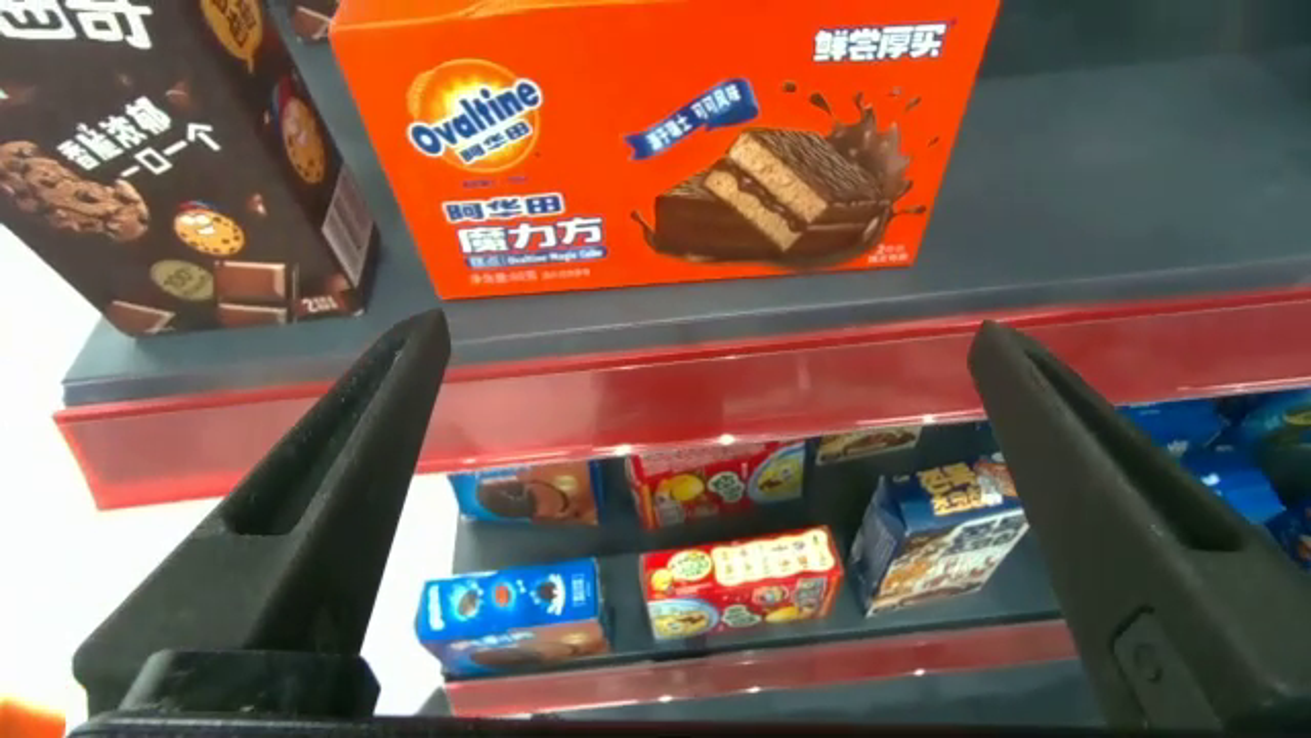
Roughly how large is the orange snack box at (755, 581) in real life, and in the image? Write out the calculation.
Real size ≈ 12.2 cm
Endpoints: (645, 598), (841, 568)
Size in the image = √((841 − 645)² + (598 − 568)²) = 198 px
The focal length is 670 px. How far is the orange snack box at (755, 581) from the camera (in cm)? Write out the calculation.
Distance = focal length × real size ÷ size in the image = 670 × 12.2 ÷ 198 = 41.3 cm
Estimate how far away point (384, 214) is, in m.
0.228
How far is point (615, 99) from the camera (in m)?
0.158
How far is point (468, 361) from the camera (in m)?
0.195
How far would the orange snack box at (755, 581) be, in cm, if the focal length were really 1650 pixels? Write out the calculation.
Distance = focal length × real size ÷ size in the image = 1650 × 12.2 ÷ 198 = 101.7 cm
